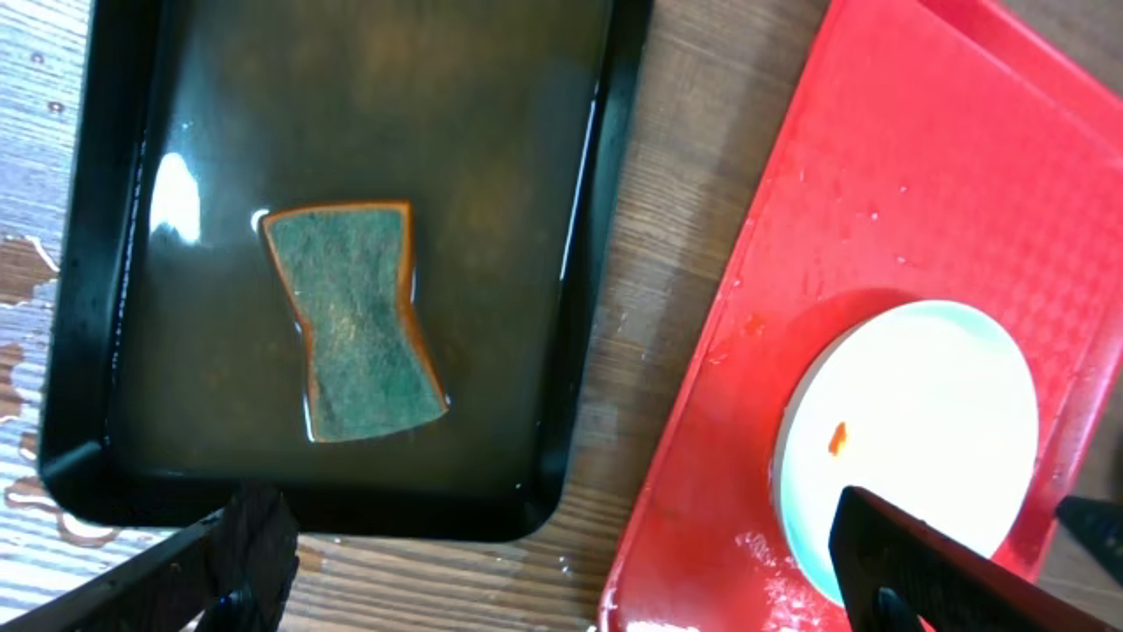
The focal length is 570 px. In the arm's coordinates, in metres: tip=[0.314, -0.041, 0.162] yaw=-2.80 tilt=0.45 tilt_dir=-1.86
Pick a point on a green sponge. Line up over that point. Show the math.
Green sponge: pixel (341, 246)
Going straight down, the gripper lands at: (456, 357)
Offset right in the image ~ -0.046 m
Offset up in the image ~ 0.048 m
Image right, in the arm's axes = (cos(yaw), sin(yaw)) = (cos(-2.80), sin(-2.80)) = (-0.942, -0.335)
Image up, in the arm's axes = (-sin(yaw), cos(yaw)) = (0.335, -0.942)
Move = offset right * image right + offset up * image up = -0.046 * (-0.942, -0.335) + 0.048 * (0.335, -0.942) = (0.059, -0.030) m
Target = tip + move = (0.314, -0.041) + (0.059, -0.030) = (0.373, -0.071) m
Length of the move = sqrt(0.059**2 + (-0.030)**2) = 0.066 m
Lined up before moving (within 0.02 m)? 0.066 >= 0.02, so no
